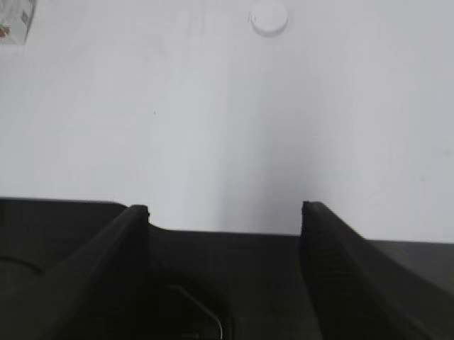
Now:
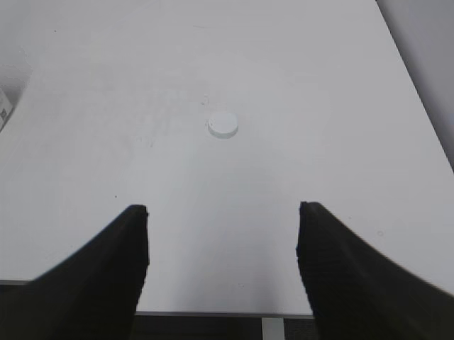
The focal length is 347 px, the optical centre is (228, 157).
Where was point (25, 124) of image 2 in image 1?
[50, 28]
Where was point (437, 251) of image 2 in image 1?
out of view
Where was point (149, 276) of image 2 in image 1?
[193, 196]
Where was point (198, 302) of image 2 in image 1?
[242, 221]
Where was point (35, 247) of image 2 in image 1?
[82, 166]
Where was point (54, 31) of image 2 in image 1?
out of view
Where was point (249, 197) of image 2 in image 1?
[297, 111]
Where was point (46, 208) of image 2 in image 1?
[86, 126]
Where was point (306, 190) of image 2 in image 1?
[364, 102]
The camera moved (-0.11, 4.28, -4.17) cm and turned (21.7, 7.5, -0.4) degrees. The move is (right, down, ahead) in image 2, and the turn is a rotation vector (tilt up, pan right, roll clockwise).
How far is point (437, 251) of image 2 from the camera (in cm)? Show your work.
In image 1: out of view, so can't triangulate
Depth by eye ≈ 36.8 cm
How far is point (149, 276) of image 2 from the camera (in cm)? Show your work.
In image 1: (193, 196)
Lens distortion: small
With the camera's turn undone = (193, 196) rotated by (-21.7, -7.5, 0.4) degrees = (137, 345)
Parallax in y = 345 − 276 = 69 px
Pixels from centre = 345 − 157 = 188 px
Depth = (focal length × move down − pixels from centre × move ahead) ÷ parallax = (347 × 4.28 − 188 × (-4.17)) ÷ 69 = (1485.16 − (-783.96)) ÷ 69 = 2269.12 ÷ 69 = 32.9 cm
